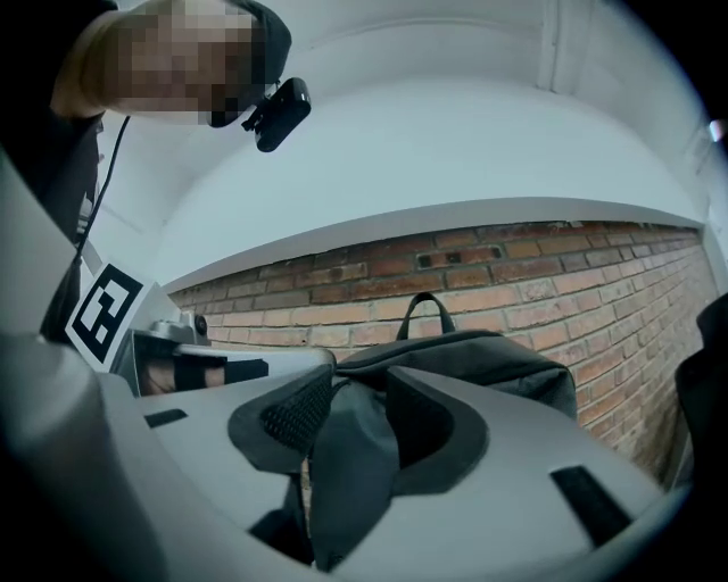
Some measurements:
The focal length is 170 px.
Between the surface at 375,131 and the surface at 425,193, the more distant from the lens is the surface at 375,131.
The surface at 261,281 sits 57 cm from the camera.
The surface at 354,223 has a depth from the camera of 37 cm.
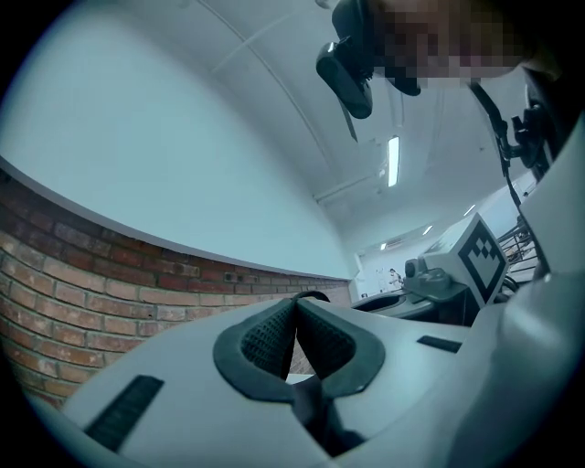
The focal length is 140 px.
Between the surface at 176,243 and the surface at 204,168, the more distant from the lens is the surface at 204,168.
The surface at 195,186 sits 48 cm from the camera.
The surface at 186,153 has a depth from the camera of 47 cm.
